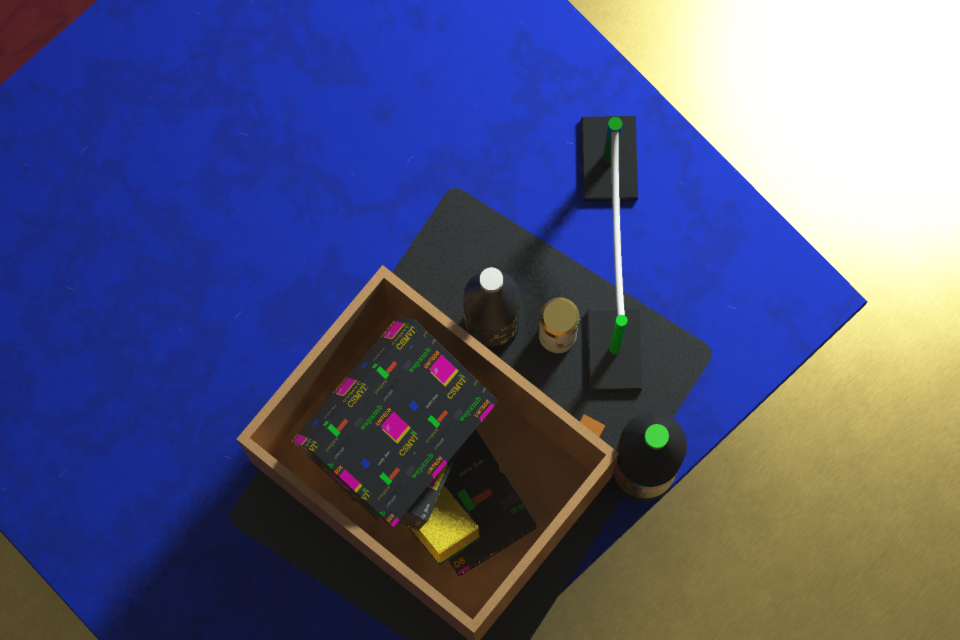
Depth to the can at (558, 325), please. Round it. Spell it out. three hundred forty-one centimetres
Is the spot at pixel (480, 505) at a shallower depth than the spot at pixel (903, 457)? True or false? true
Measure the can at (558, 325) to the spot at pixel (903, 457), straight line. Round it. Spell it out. one hundred twelve centimetres
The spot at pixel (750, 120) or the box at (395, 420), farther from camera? the spot at pixel (750, 120)
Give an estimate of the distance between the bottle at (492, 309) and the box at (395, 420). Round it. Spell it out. twenty centimetres
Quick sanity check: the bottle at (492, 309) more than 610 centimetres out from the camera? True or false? false
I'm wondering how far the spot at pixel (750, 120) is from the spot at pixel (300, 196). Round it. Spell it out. one hundred fourteen centimetres
